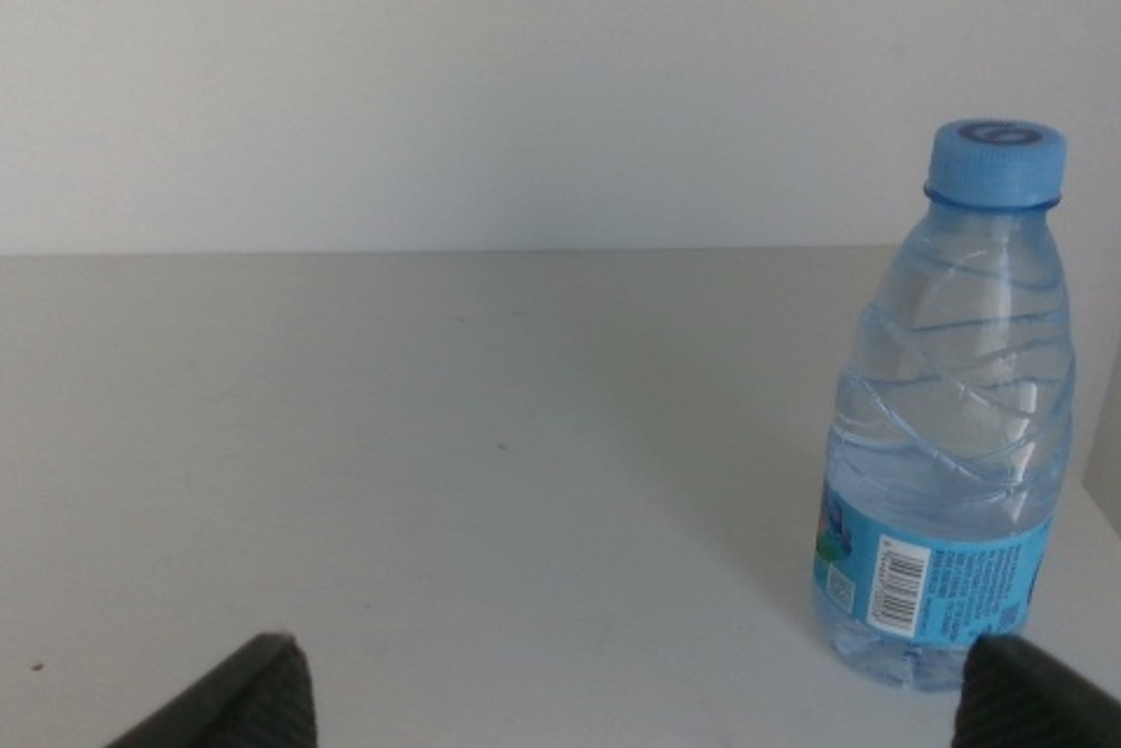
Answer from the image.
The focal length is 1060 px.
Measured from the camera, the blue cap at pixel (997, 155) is two hundred forty-five millimetres away.
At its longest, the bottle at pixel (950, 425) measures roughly one hundred sixty-three millimetres.
